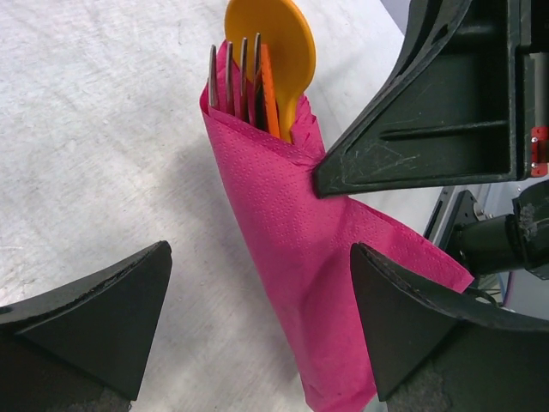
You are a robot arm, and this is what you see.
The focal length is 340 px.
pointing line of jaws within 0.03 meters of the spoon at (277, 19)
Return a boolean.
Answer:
False
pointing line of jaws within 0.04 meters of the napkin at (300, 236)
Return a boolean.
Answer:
True
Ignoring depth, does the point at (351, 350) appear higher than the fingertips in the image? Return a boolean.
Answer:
False.
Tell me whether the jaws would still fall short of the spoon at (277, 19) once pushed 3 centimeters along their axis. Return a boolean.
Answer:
True
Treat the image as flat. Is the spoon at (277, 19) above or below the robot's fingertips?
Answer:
Above.
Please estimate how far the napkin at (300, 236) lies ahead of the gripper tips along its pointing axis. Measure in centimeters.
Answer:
About 0.7 centimeters.
